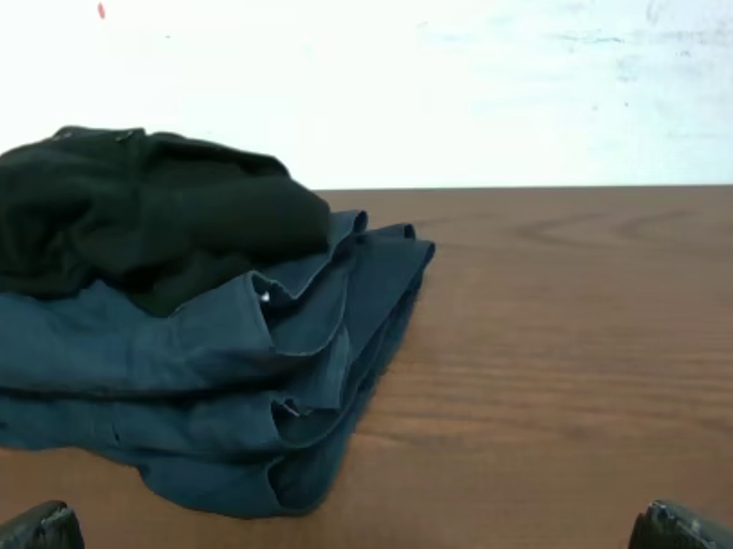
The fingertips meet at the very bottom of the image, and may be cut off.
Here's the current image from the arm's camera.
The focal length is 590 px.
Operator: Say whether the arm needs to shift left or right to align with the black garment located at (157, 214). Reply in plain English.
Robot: left
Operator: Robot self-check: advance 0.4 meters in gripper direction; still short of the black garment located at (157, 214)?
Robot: No
